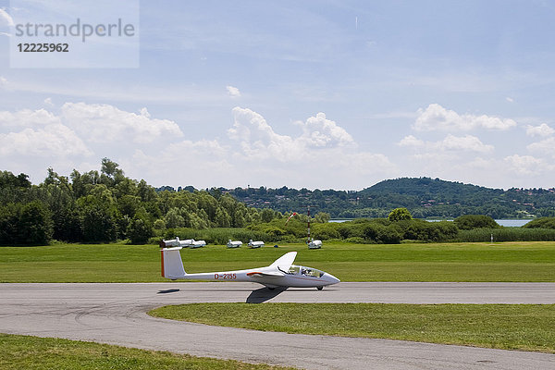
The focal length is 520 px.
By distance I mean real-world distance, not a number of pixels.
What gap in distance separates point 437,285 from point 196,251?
155 feet

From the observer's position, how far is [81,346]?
1814 centimetres

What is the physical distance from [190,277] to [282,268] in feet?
21.0

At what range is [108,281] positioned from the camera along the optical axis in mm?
38625

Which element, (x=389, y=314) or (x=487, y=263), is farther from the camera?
(x=487, y=263)

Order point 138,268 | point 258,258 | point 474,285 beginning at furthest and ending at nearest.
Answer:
point 258,258, point 138,268, point 474,285

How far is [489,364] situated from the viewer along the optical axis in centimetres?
1566

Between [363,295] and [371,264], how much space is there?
80.0ft

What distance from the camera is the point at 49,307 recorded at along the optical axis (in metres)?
27.4

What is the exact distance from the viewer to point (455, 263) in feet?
187

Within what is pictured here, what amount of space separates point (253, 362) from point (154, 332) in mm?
6606

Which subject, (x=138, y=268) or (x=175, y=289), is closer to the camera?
(x=175, y=289)

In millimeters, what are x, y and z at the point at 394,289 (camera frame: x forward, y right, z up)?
(34375, 7762, -6903)

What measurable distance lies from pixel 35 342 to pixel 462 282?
29.4 meters

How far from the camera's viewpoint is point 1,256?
6794cm

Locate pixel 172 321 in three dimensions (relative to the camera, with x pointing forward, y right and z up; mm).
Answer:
(23766, -4815, -6257)

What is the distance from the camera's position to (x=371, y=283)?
37.2 meters

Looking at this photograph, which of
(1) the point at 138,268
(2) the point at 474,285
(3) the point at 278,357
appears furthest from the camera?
(1) the point at 138,268

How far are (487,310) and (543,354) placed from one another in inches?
388

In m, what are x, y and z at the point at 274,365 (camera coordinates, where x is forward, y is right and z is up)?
(15.64, -0.10, -5.46)

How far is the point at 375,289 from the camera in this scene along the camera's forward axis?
1355 inches

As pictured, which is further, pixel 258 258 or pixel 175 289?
pixel 258 258

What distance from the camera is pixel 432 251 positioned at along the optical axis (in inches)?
2995
